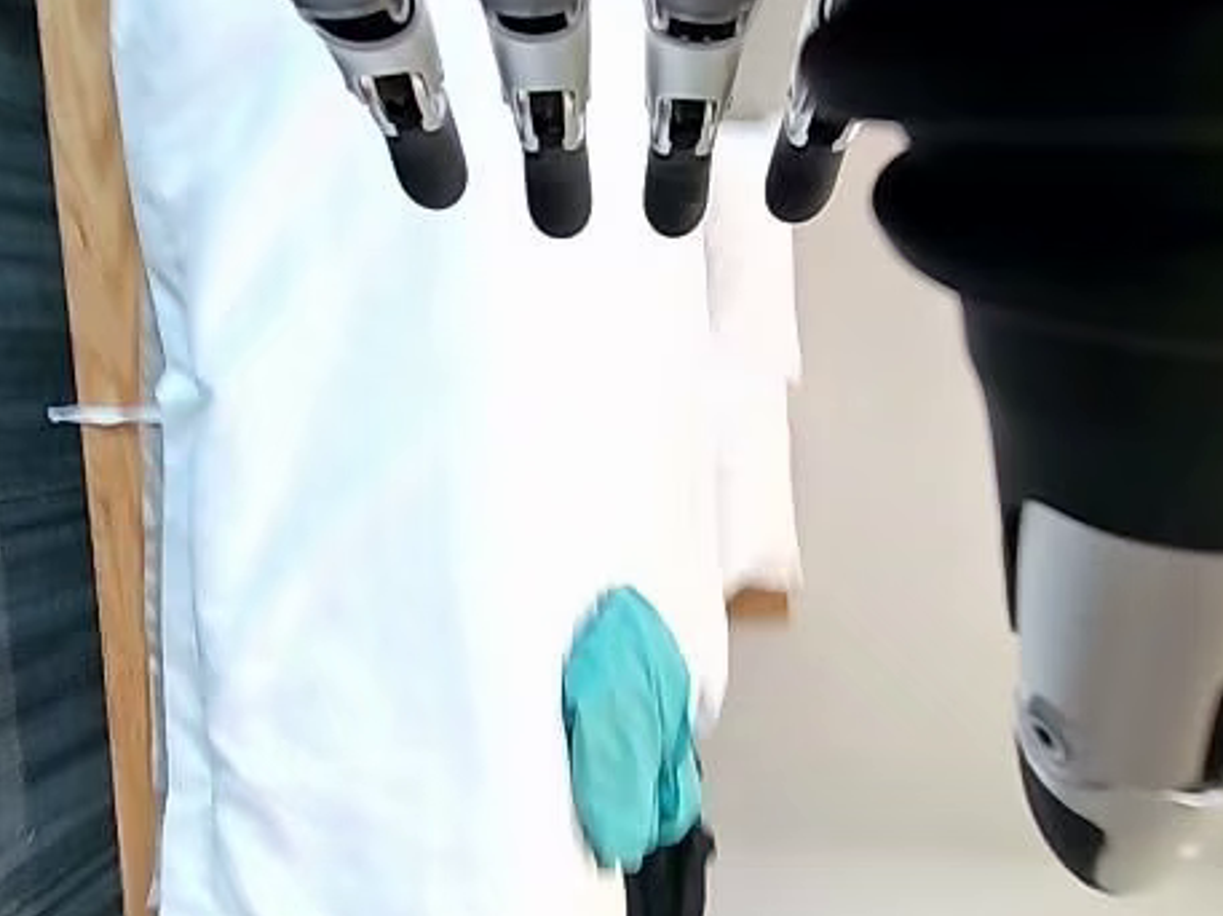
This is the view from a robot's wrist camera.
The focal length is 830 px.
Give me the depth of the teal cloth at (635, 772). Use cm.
63.6 centimeters.
